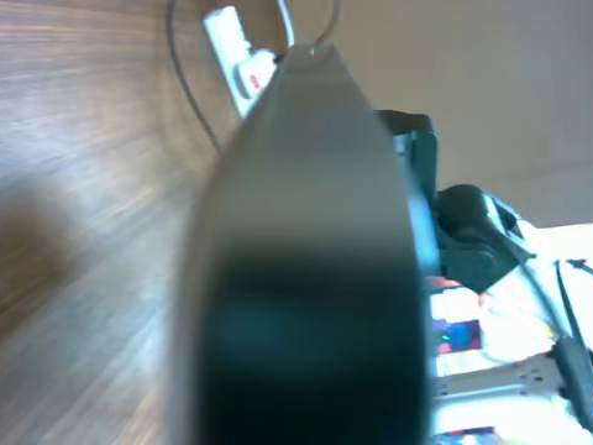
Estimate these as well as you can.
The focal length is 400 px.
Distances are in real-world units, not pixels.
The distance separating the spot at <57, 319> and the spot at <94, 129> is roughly 5.3 inches.
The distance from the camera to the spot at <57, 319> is 9.8 inches.
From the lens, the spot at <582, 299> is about 12.8 inches away.
